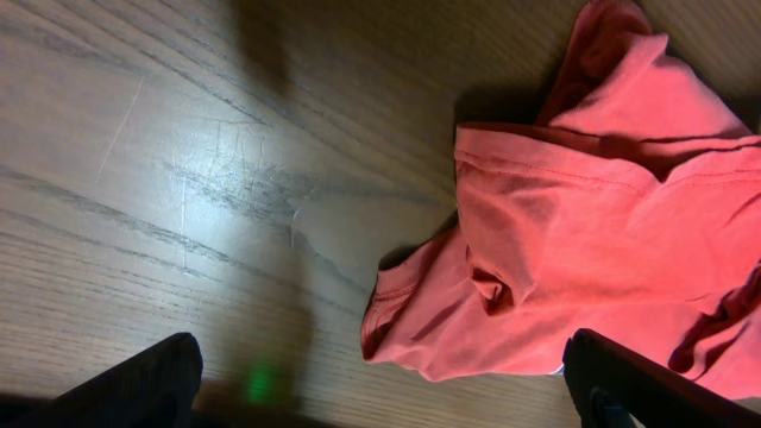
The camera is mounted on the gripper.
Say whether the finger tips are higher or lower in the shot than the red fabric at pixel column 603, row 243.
Lower.
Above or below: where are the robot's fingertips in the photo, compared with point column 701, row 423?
Above.
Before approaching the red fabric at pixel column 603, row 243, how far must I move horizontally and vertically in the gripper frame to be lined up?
Right by 13.2 cm and down by 4.4 cm.
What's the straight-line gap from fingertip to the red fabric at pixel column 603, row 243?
About 19.0 cm.
